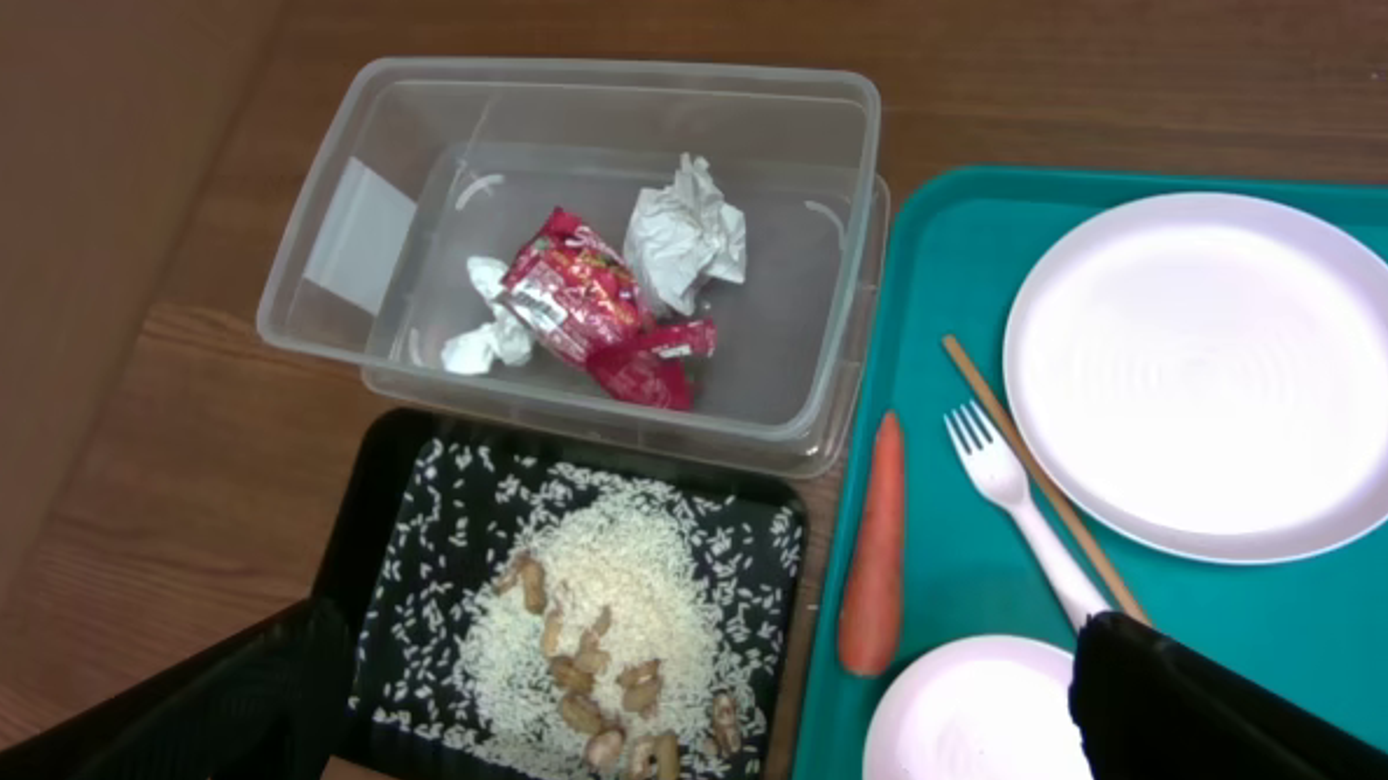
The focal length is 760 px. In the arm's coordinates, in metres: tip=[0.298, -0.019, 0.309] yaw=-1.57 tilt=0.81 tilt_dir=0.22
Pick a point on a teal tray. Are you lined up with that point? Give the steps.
Teal tray: pixel (1333, 627)
Where the gripper would land if it went straight down: (847, 638)
Gap right in the picture: about 0.212 m
Gap up in the picture: about 0.006 m
Picture right, in the arm's axes = (cos(yaw), sin(yaw)) = (cos(-1.57), sin(-1.57)) = (0.001, -1.000)
Picture up, in the arm's axes = (-sin(yaw), cos(yaw)) = (1.000, 0.001)
Move = gap right * picture right + gap up * picture up = 0.212 * (0.001, -1.000) + 0.006 * (1.000, 0.001) = (0.006, -0.212) m
New position = tip + move = (0.298, -0.019) + (0.006, -0.212) = (0.304, -0.231) m
Length of the move = sqrt(0.006^2 + (-0.212)^2) = 0.212 m
Lined up (within 0.02 m)? 0.212 >= 0.02, so no
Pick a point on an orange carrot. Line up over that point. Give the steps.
Orange carrot: pixel (870, 615)
Where the gripper would land if it went straight down: (847, 638)
Gap right in the picture: about 0.011 m
Gap up in the picture: about 0.010 m
Picture right, in the arm's axes = (cos(yaw), sin(yaw)) = (cos(-1.57), sin(-1.57)) = (0.001, -1.000)
Picture up, in the arm's axes = (-sin(yaw), cos(yaw)) = (1.000, 0.001)
Move = gap right * picture right + gap up * picture up = 0.011 * (0.001, -1.000) + 0.010 * (1.000, 0.001) = (0.010, -0.011) m
New position = tip + move = (0.298, -0.019) + (0.010, -0.011) = (0.308, -0.030) m
Length of the move = sqrt(0.010^2 + (-0.011)^2) = 0.015 m
Lined up before moving (within 0.02 m)? 0.015 < 0.02, so yes
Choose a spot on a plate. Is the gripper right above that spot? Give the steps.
Plate: pixel (1230, 384)
Where the gripper would land if it went straight down: (847, 638)
Gap right in the picture: about 0.191 m
Gap up in the picture: about 0.120 m
Picture right, in the arm's axes = (cos(yaw), sin(yaw)) = (cos(-1.57), sin(-1.57)) = (0.001, -1.000)
Picture up, in the arm's axes = (-sin(yaw), cos(yaw)) = (1.000, 0.001)
Move = gap right * picture right + gap up * picture up = 0.191 * (0.001, -1.000) + 0.120 * (1.000, 0.001) = (0.120, -0.191) m
New position = tip + move = (0.298, -0.019) + (0.120, -0.191) = (0.418, -0.210) m
Length of the move = sqrt(0.120^2 + (-0.191)^2) = 0.226 m
Lined up (within 0.02 m)? 0.226 >= 0.02, so no
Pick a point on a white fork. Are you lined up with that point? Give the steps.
White fork: pixel (989, 463)
Where the gripper would land if it went straight down: (847, 638)
Gap right in the picture: about 0.074 m
Gap up in the picture: about 0.084 m
Picture right, in the arm's axes = (cos(yaw), sin(yaw)) = (cos(-1.57), sin(-1.57)) = (0.001, -1.000)
Picture up, in the arm's axes = (-sin(yaw), cos(yaw)) = (1.000, 0.001)
Move = gap right * picture right + gap up * picture up = 0.074 * (0.001, -1.000) + 0.084 * (1.000, 0.001) = (0.084, -0.074) m
New position = tip + move = (0.298, -0.019) + (0.084, -0.074) = (0.382, -0.093) m
Length of the move = sqrt(0.084^2 + (-0.074)^2) = 0.112 m
Lined up (within 0.02 m)? 0.112 >= 0.02, so no
